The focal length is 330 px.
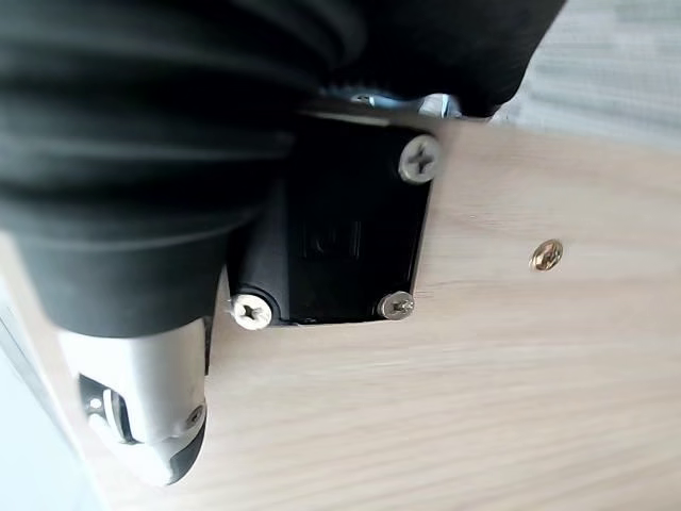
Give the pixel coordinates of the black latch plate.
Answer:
(341, 238)

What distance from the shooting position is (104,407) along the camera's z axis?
74 mm

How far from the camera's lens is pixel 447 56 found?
7.0 cm

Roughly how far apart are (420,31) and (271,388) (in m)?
0.101

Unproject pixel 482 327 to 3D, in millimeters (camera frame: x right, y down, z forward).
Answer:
(56, 20, 119)

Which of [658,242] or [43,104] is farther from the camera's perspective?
[658,242]

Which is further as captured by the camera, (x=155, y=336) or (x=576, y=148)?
(x=576, y=148)

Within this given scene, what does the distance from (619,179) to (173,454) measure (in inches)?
6.13

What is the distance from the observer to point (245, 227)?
0.076 m

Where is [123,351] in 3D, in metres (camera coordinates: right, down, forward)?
(-0.040, 0.016, 0.067)

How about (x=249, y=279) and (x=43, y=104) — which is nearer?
(x=43, y=104)

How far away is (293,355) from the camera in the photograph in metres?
0.105

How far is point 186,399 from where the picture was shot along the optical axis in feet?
0.258

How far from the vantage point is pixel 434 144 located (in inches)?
3.10

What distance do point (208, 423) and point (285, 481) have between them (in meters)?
0.048

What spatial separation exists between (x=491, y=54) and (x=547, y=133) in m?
0.038

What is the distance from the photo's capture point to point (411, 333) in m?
0.113

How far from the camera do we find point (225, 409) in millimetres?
108
